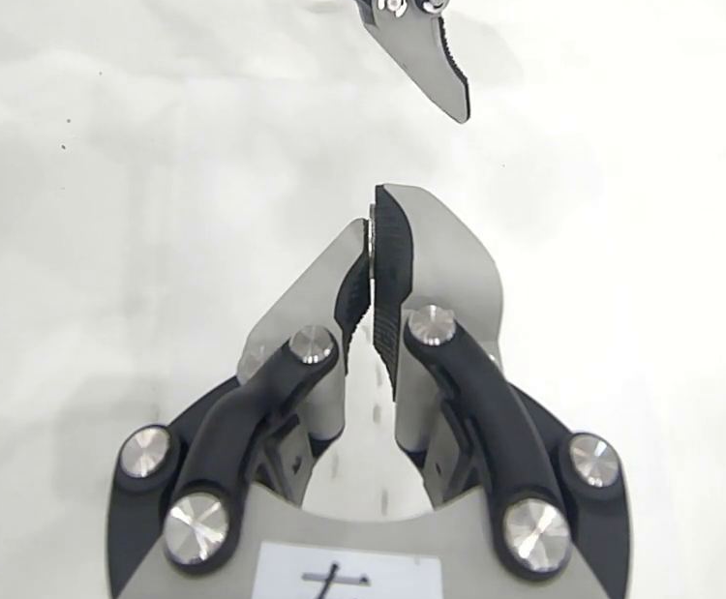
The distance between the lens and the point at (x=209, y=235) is 190 mm.
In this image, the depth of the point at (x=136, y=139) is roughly 191 mm.
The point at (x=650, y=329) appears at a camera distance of 224 mm.
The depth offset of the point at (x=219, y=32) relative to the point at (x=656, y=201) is -32 mm.
